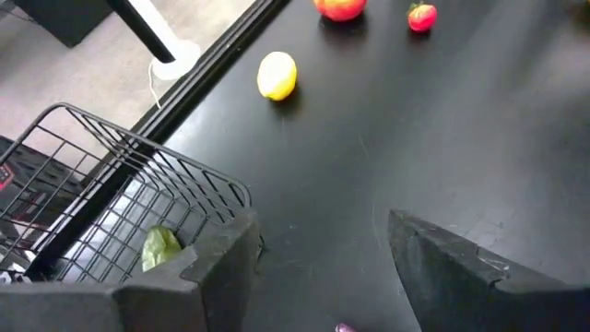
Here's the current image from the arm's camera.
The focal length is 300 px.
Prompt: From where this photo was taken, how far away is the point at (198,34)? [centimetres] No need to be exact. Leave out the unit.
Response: 190

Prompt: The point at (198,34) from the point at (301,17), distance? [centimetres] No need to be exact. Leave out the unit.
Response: 168

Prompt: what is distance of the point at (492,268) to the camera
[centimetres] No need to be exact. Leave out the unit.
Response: 6

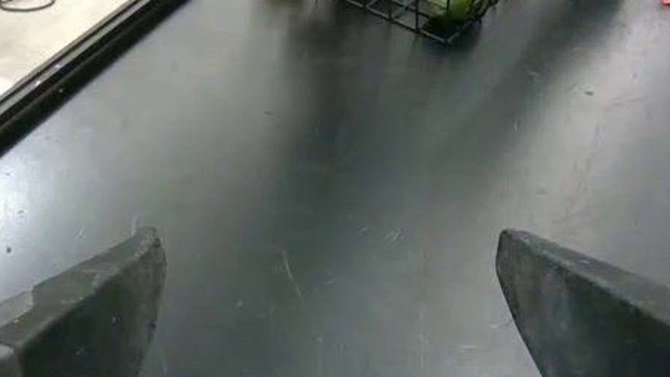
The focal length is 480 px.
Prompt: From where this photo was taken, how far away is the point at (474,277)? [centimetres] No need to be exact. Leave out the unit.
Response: 28

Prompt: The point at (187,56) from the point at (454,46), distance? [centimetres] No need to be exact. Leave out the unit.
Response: 23

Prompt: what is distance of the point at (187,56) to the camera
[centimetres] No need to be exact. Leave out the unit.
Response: 40

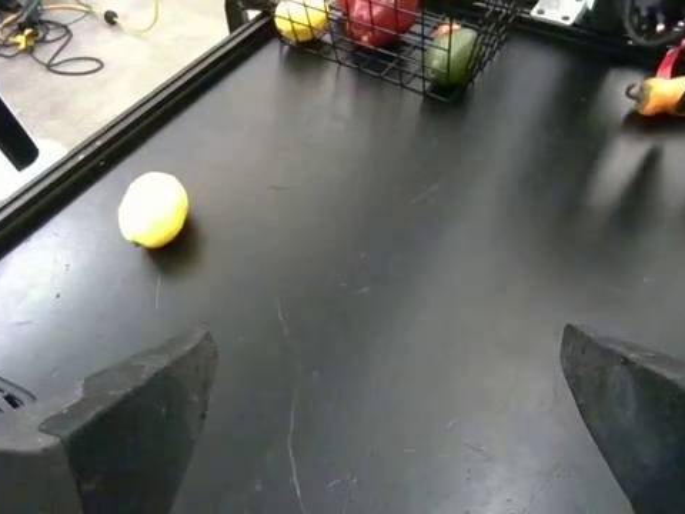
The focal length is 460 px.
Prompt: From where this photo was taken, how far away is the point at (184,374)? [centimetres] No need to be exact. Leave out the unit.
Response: 9

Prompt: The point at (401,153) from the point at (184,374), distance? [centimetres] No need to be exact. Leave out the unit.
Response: 39

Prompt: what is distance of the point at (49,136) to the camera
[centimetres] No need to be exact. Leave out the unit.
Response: 186

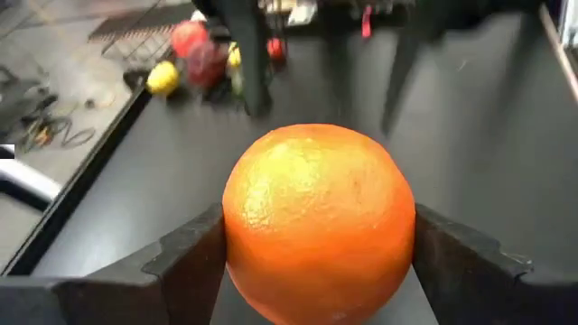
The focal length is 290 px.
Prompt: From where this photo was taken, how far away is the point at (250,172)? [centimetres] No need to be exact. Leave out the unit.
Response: 9

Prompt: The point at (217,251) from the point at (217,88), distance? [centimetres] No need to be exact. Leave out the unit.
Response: 53

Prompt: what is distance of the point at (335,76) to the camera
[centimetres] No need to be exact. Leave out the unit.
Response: 50

